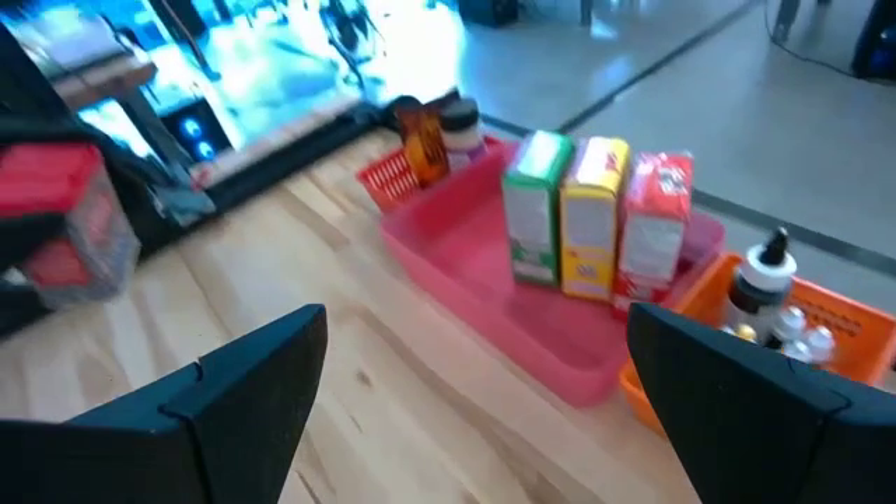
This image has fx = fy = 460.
In the gripper's forward direction, the gap from the tips to the orange basket seen at x=863, y=326 measures 17.1 centimetres.
In the photo, the orange basket seen at x=863, y=326 is found to the right of the gripper.
